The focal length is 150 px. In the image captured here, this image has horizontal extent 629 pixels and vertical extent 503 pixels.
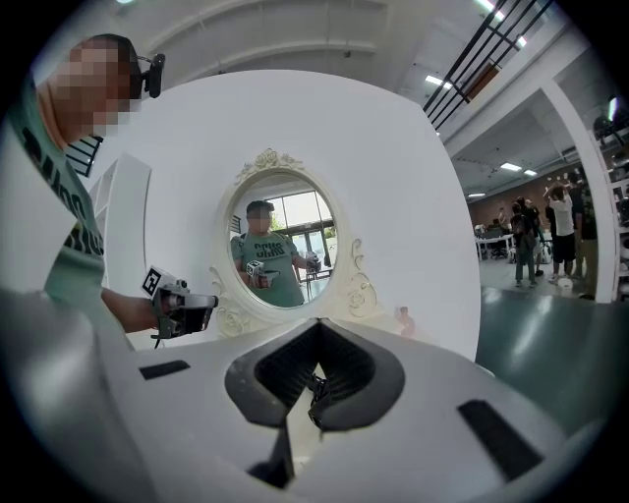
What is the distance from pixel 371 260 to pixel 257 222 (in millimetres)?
500

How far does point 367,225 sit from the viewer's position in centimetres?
56.3

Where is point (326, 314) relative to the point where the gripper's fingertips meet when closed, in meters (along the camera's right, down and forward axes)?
(0.047, 0.209, 0.448)

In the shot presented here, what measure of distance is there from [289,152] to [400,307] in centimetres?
80.4

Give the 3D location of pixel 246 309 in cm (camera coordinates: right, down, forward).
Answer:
(-27.9, 24.5, 53.2)

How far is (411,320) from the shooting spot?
1.714ft

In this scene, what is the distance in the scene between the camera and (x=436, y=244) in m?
0.58

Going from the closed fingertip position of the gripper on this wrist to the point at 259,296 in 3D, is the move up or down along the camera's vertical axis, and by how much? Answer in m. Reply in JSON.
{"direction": "down", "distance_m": 0.147}

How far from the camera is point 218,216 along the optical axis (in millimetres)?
558

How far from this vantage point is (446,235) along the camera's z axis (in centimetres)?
59.2

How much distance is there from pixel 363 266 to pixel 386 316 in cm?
23.2

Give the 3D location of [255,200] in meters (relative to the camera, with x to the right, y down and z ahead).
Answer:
(-0.270, -0.208, 0.608)

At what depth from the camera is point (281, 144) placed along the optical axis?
0.57 meters

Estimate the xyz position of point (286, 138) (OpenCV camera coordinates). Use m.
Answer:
(-0.137, -0.499, 0.576)

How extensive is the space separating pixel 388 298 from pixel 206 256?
77.3cm

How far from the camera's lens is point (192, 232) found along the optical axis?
55.2 cm

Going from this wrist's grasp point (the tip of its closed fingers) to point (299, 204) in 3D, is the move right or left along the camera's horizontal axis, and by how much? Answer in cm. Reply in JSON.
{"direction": "left", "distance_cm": 6.7}

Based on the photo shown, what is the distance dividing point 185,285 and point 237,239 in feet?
1.09

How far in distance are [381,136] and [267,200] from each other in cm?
65.3

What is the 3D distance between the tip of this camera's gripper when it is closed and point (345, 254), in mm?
467

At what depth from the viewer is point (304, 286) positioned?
23.58 inches

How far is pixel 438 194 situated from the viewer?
609mm
